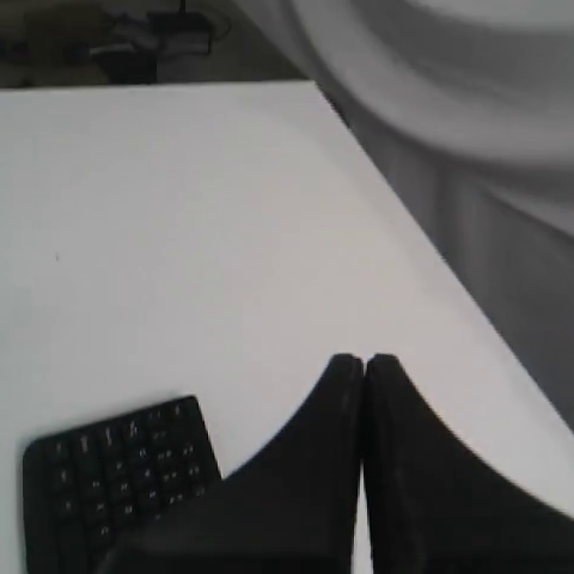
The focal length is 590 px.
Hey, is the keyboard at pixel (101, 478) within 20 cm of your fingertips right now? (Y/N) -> N
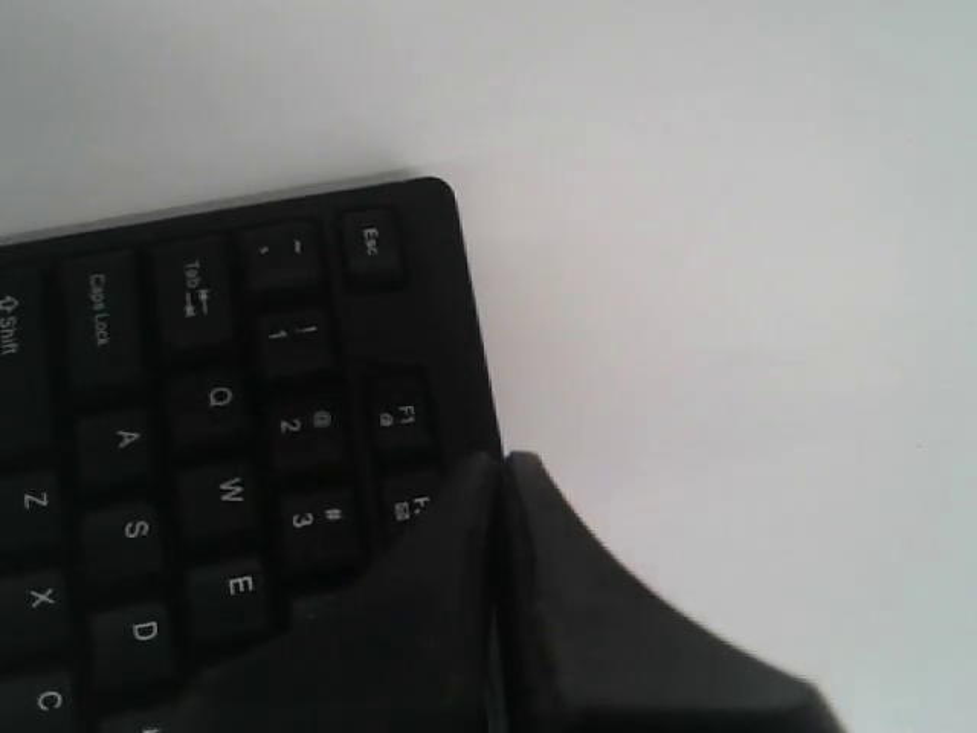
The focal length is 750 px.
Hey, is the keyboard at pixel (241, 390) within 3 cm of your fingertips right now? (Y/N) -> N
